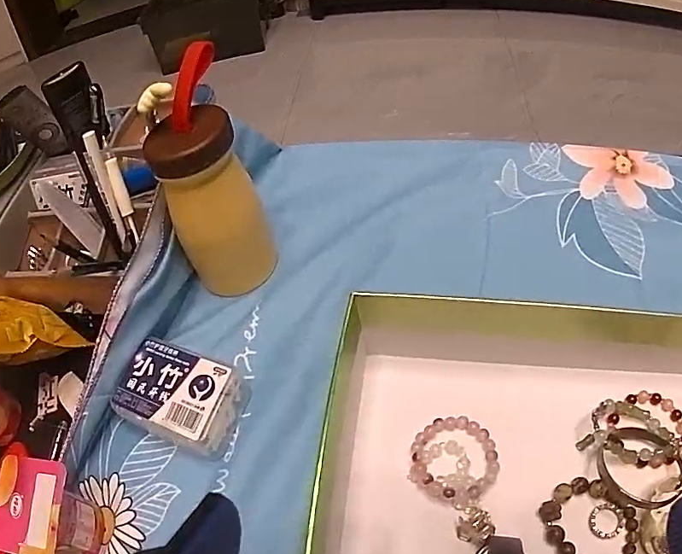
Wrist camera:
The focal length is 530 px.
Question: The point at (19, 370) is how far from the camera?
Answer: 15.6 in

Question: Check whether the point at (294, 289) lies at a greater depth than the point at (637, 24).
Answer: No

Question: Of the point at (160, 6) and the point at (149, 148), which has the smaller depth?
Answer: The point at (149, 148)

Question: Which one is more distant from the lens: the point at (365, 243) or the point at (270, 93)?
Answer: The point at (270, 93)

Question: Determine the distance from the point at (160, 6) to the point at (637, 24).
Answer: 64.9 in

